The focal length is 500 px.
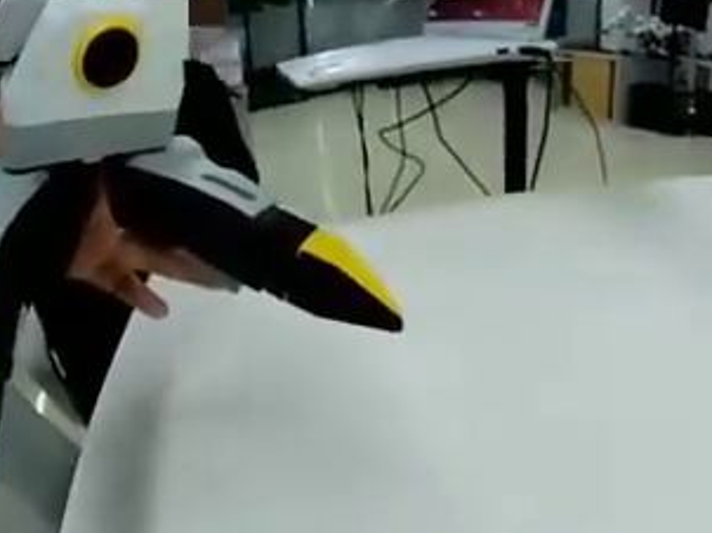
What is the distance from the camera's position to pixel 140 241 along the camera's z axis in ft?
0.715

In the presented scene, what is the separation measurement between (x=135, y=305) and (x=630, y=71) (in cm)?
515.0

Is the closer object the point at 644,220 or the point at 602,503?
the point at 602,503

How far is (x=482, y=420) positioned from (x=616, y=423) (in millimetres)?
62

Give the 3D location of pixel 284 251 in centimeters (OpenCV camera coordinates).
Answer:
(-2.7, -0.6, 18.8)

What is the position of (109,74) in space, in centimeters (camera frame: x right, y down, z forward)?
(-9.5, -7.2, 16.0)

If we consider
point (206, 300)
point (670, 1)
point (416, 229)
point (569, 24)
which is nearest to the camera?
point (206, 300)

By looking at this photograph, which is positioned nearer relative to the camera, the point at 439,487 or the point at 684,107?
the point at 439,487

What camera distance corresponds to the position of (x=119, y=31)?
0.500 feet

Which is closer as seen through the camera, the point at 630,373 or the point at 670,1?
the point at 630,373

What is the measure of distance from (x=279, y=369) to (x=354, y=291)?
0.112 m

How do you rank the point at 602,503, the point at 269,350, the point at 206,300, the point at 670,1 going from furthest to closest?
the point at 670,1
the point at 206,300
the point at 269,350
the point at 602,503

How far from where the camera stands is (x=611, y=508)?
0.503 feet

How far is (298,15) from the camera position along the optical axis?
16.072ft

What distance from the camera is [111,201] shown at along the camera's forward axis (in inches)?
7.76

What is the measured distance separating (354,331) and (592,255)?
188mm

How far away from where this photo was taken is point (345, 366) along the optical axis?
0.269 metres

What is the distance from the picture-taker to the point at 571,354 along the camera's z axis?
244 millimetres

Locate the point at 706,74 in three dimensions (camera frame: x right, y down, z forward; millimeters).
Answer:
(3280, -2092, 3831)

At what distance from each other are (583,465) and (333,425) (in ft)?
0.378

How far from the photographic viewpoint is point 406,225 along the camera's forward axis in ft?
1.462

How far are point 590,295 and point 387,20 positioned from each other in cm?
527.2

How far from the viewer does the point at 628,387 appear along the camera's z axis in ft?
0.692
